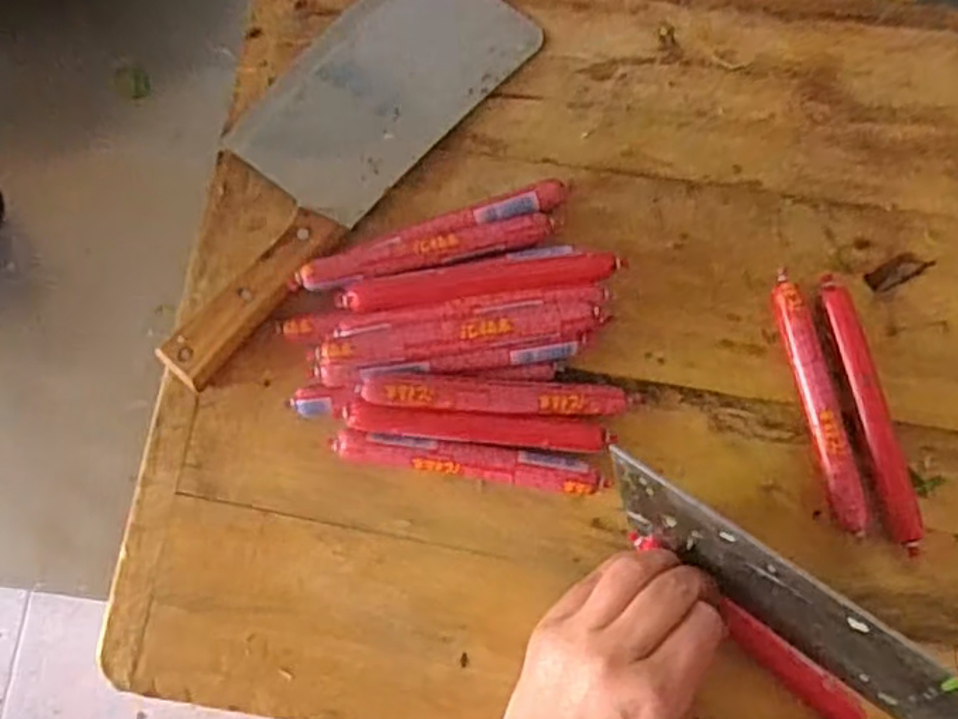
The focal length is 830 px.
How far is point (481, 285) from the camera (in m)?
0.425
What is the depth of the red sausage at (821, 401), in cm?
42.9
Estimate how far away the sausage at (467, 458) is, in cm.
42.3
